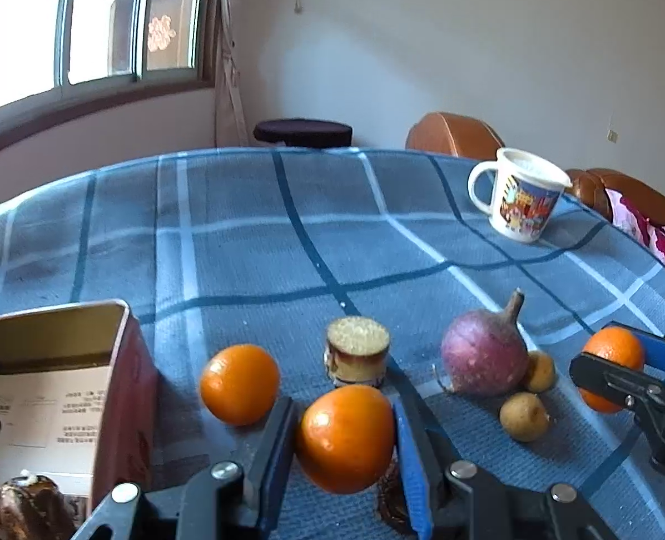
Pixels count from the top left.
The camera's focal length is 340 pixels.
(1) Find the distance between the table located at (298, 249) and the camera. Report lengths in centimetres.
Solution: About 28.8 centimetres.
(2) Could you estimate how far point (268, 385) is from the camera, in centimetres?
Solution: About 14.4 centimetres from the camera.
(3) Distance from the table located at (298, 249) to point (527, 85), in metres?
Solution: About 2.502 metres.
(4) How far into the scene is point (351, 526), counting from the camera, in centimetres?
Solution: Roughly 10.7 centimetres from the viewpoint.
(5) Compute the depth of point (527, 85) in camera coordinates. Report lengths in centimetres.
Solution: I'd estimate 187.7 centimetres.
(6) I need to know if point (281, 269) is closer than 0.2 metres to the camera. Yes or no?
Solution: no
